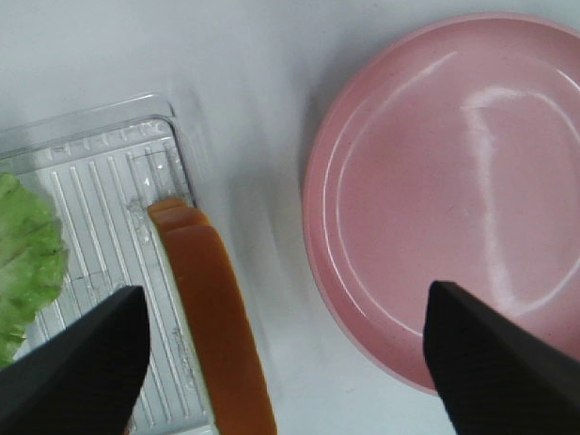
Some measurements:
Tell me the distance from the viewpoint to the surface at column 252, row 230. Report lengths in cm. Somewhere near 27.7 cm.
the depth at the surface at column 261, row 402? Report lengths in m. 0.152 m from the camera.
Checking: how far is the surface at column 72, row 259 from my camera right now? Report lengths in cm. It's roughly 27.2 cm from the lens.
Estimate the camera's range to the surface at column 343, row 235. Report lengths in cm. About 27.1 cm.
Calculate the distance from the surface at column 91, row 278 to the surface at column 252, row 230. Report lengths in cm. Roughly 9.7 cm.
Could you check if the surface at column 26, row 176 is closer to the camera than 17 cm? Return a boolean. False
